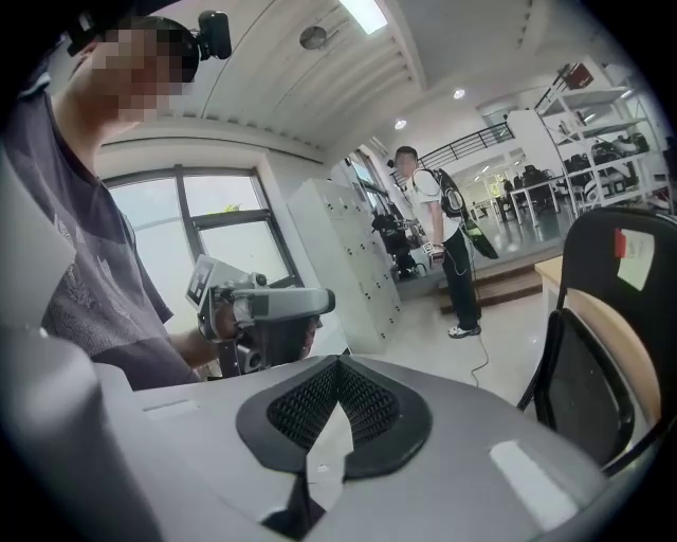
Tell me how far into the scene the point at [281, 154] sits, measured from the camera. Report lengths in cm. I'd estimate 177.8 cm.
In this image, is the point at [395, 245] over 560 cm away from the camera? No.
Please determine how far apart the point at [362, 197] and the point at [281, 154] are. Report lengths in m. Roughly 2.014 m.
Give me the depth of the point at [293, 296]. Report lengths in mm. Roughly 151 mm.
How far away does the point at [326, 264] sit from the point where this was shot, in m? It's roughly 1.560 m from the lens.
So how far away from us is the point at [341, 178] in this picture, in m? The depth is 2.827 m.
